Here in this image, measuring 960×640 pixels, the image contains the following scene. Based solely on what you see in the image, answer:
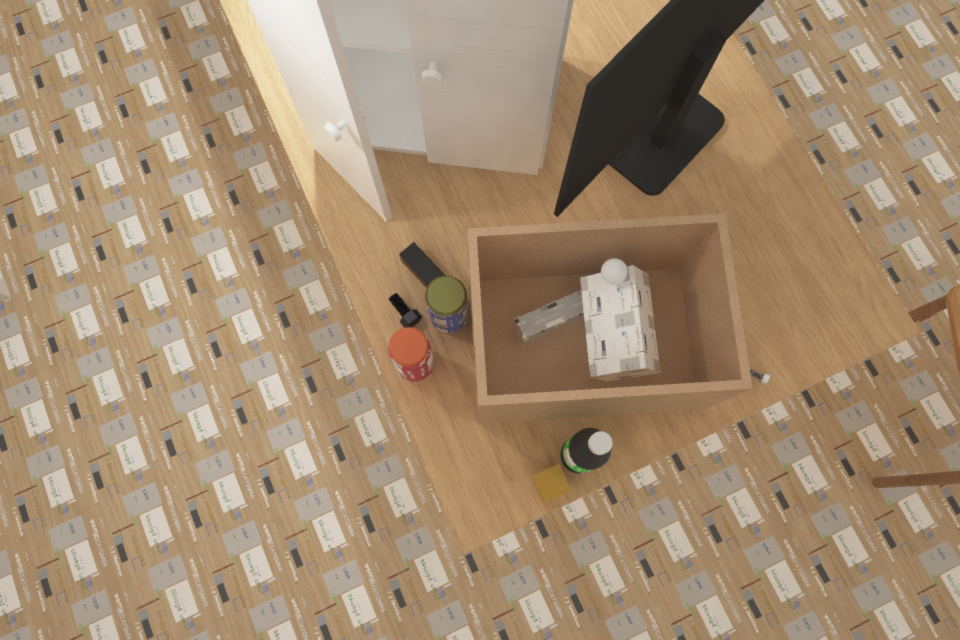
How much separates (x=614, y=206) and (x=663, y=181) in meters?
0.10

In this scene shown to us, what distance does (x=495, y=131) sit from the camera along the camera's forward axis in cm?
121.0

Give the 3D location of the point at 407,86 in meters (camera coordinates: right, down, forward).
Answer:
(-0.134, -0.432, 1.378)

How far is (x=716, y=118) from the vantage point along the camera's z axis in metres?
1.37

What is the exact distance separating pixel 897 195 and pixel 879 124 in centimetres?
22.9

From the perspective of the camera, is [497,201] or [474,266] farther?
[497,201]

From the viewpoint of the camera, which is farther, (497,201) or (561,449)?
(497,201)

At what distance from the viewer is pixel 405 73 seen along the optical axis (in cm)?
138.4

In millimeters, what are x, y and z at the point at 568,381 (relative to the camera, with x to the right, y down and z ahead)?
(149, 103, 1252)

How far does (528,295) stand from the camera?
1289mm

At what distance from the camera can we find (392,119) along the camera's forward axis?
1361 mm

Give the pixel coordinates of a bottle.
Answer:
[586, 450]

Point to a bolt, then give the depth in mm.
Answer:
(405, 311), 1262 mm

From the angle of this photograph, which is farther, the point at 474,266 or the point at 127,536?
the point at 127,536

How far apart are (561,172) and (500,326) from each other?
309 mm

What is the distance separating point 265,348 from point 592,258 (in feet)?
3.76

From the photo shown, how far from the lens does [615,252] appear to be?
119.5 centimetres

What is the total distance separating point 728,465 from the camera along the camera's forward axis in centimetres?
197.0

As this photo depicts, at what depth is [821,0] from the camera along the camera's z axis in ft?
7.62
